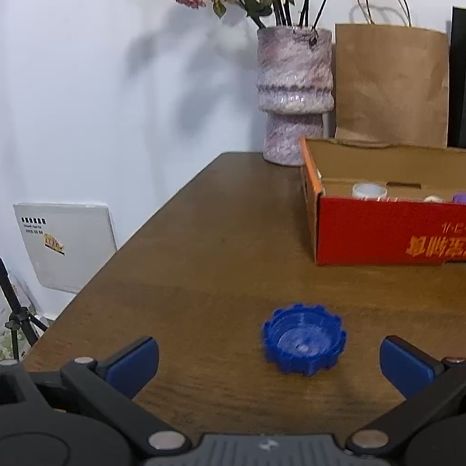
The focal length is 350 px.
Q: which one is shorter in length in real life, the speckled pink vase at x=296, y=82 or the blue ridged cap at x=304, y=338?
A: The blue ridged cap.
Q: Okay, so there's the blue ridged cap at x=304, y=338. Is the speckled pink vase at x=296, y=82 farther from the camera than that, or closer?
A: Farther.
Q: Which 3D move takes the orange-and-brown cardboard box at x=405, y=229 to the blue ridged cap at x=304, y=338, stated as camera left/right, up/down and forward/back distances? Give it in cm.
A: Left: 9.9 centimetres, down: 7.8 centimetres and back: 7.0 centimetres.
